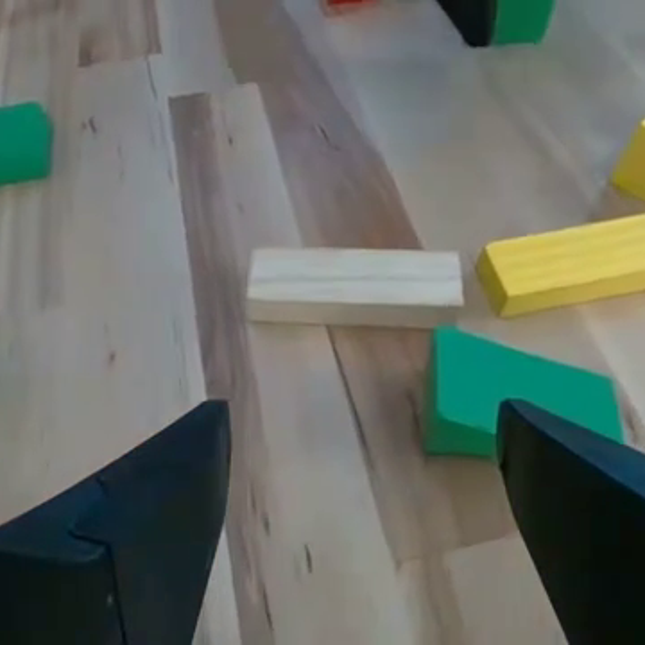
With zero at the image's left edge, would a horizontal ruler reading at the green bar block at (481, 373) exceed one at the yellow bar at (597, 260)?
no
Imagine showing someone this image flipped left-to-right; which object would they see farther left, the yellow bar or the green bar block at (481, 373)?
the yellow bar
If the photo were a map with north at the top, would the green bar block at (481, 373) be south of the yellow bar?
yes
